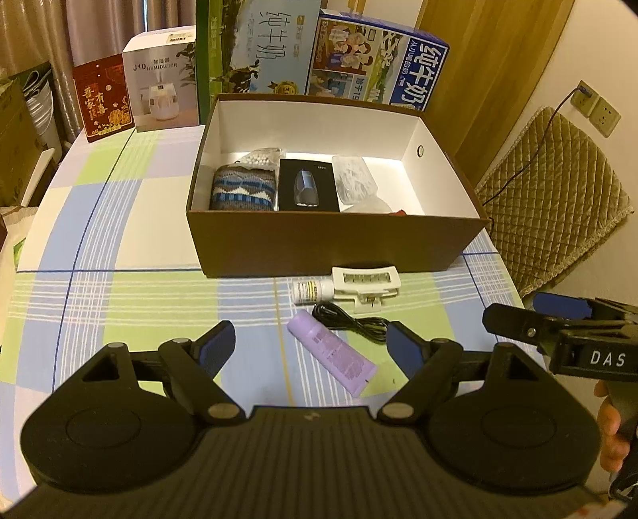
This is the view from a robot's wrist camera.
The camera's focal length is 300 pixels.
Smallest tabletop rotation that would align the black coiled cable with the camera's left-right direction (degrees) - 17 deg
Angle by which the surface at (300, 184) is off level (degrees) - 2 deg
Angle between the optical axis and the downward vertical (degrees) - 34 deg
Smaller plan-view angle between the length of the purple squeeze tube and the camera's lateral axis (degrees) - 38 deg
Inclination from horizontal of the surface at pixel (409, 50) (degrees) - 89 deg
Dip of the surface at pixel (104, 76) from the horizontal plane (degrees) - 89 deg
